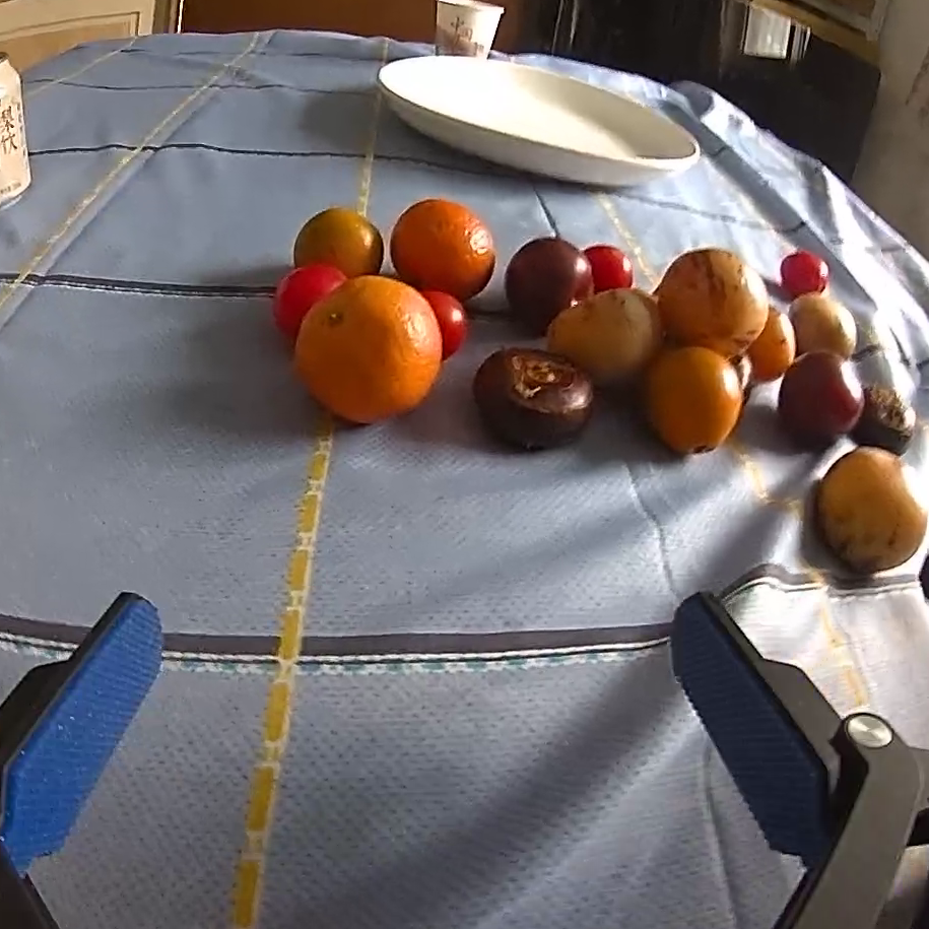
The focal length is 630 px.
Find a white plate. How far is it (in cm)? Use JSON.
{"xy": [522, 117], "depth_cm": 48.8}
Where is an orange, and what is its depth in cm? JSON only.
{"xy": [370, 346], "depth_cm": 18.5}
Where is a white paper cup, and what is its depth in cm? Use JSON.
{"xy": [465, 25], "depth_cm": 55.5}
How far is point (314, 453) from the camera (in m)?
0.194
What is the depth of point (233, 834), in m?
0.100
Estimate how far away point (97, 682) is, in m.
0.083
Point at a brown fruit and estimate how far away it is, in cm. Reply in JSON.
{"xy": [714, 300], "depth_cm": 20.5}
